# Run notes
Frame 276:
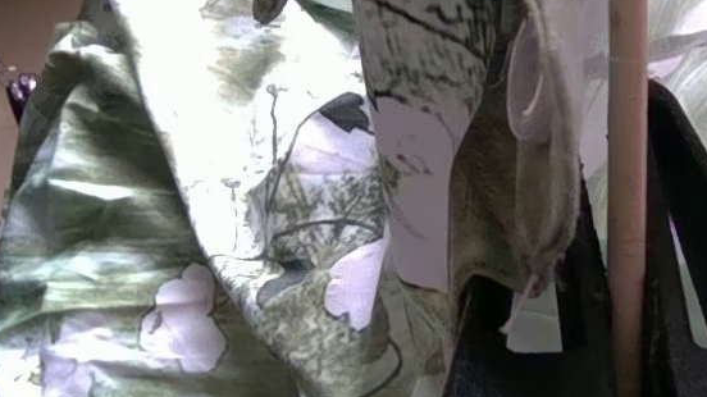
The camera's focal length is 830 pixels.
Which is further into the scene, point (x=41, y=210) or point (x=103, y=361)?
Point (x=41, y=210) is the farther one.
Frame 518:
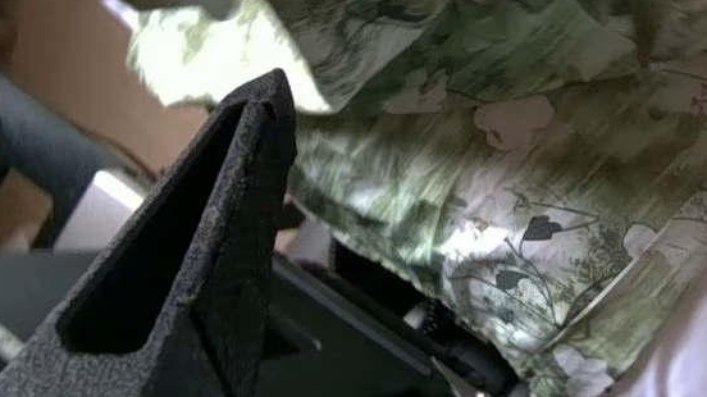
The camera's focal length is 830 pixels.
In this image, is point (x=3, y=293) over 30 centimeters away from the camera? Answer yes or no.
yes
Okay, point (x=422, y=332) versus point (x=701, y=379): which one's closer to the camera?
point (x=701, y=379)
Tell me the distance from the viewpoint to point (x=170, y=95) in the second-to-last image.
40.6 centimeters from the camera.
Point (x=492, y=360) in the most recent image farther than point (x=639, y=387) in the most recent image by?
Point (x=492, y=360) in the most recent image is 11.2 centimeters farther back.
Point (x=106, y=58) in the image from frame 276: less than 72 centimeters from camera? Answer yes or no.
yes
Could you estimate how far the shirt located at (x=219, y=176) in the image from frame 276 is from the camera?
Its depth is about 37.3 centimeters.
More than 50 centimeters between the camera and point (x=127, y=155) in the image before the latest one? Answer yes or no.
no
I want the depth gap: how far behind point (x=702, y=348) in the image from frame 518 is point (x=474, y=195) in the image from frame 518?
About 6.5 centimeters further away.
